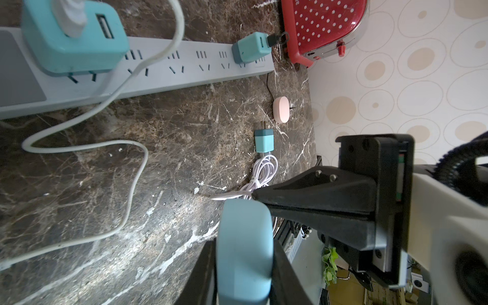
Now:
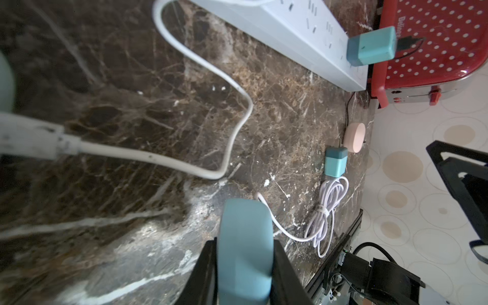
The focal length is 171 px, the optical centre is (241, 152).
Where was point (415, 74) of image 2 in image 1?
[318, 36]
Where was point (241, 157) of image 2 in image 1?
[161, 186]
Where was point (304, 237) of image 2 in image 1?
hidden
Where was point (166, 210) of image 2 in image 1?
[107, 252]
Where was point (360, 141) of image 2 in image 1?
[286, 112]
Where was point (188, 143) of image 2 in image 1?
[105, 203]
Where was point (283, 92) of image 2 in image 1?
[184, 117]
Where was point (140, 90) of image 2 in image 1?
[46, 192]
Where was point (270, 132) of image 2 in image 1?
[184, 153]
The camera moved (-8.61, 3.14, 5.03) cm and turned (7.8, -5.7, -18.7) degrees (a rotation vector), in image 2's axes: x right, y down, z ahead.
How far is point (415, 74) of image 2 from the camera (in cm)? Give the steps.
In image 1: (318, 36)
Lens distortion: small, but non-square pixels can throw off triangulation
Depth ≈ 37.8 cm
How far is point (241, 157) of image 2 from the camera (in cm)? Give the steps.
In image 1: (161, 186)
Lens distortion: small
Without the rotation = (161, 186) rotated by (-7.8, 5.7, 18.7) degrees = (169, 184)
Shift in x = 169 - 241 = -72 px
Pixels from centre = 169 - 241 = -72 px
Depth = (focal length × move right - pixels from centre × move ahead) / shift = (171 × (-8.61) - (-72) × 5.03) / (-72) = (-1472.31 - (-362.16)) / (-72) = -1110.15 / (-72) = 15.4 cm
